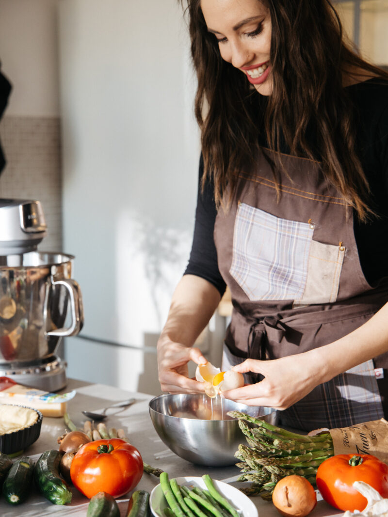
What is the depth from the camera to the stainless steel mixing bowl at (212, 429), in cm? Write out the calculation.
Edges: (151, 399), (275, 423)
Real span across the line of sight ≈ 19.8 cm
Span in the image = √((275 - 151)² + (423 - 399)²) = 126 px
Focal length ≈ 600 px
Distance from the camera = focal length × real span / span in the image = 600 × 19.8 / 126 = 94.3 cm
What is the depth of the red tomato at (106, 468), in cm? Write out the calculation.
Edges: (70, 468), (143, 468)
Real span across the line of sight ≈ 10.5 cm
Span in the image = 143 - 70 = 73 px
Distance from the camera = focal length × real span / span in the image = 600 × 10.5 / 73 = 86.3 cm
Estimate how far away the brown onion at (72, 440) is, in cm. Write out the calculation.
Edges: (59, 451), (85, 433)
Real span across the line of sight ≈ 5.1 cm
Span in the image = √((85 - 59)² + (451 - 433)²) = 32 px
Distance from the camera = focal length × real span / span in the image = 600 × 5.1 / 32 = 95.6 cm
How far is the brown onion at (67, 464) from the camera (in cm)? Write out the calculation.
Edges: (72, 450), (67, 482)
Real span across the line of sight ≈ 5.0 cm
Span in the image = √((72 - 67)² + (482 - 450)²) = 32 px
Distance from the camera = focal length × real span / span in the image = 600 × 5.0 / 32 = 93.8 cm
